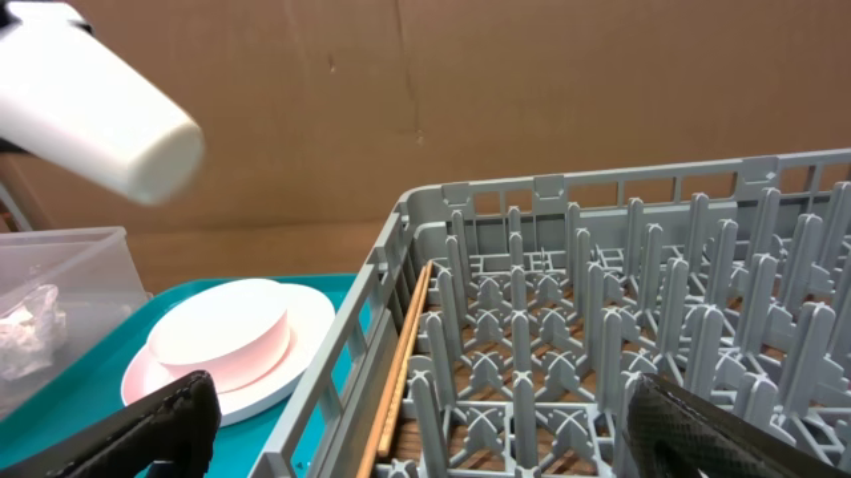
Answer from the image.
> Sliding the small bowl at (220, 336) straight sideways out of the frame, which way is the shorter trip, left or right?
Left.
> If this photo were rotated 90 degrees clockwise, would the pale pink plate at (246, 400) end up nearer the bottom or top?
Top.
